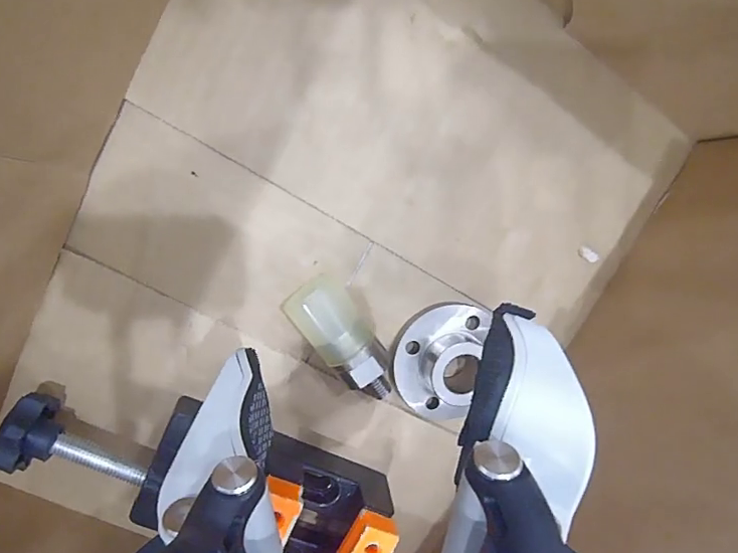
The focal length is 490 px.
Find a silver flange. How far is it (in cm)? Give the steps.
Position in the image: (439, 344)
Opposite edges: (422, 416), (451, 303)
Size in pixels = sqrt((451 - 422)^2 + (416 - 303)^2) = 117 px
Physical size: about 5.7 cm
Depth = focal length * physical size / size in pixels = 490 * 5.7 / 117 = 23.9 cm
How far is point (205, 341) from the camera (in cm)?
21.5
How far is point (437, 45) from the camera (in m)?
0.19
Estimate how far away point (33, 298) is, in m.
0.19
